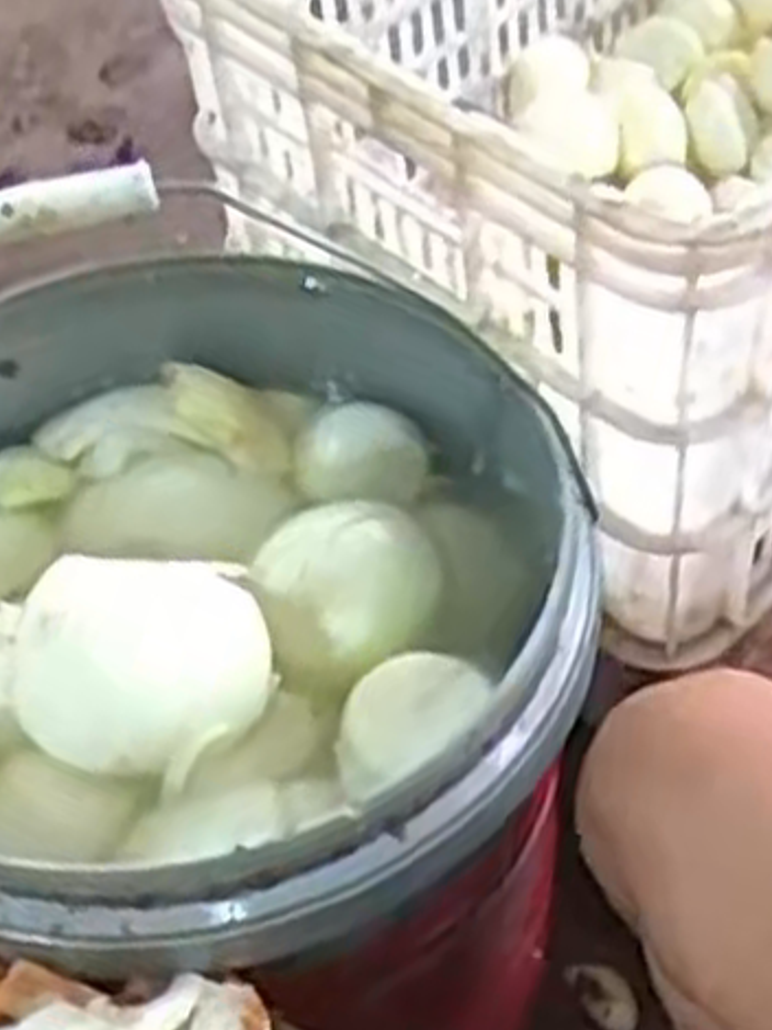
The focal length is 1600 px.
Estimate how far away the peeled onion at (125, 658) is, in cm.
60.6
